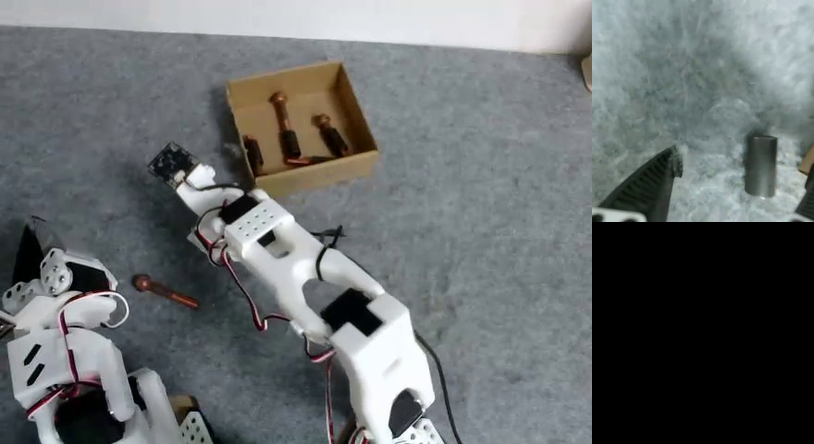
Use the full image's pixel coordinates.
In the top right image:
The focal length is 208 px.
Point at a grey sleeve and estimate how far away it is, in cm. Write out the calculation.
Position in the image: (761, 163)
Edge pixels: (758, 196), (761, 135)
Apparent size = √((761 - 758)² + (196 - 135)²) = 61 px
Actual size ≈ 3.9 cm
Distance = focal length × actual size / apparent size = 208 × 3.9 / 61 = 13.3 cm
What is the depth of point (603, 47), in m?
0.135
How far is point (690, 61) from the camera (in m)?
0.140
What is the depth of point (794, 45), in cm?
14.7
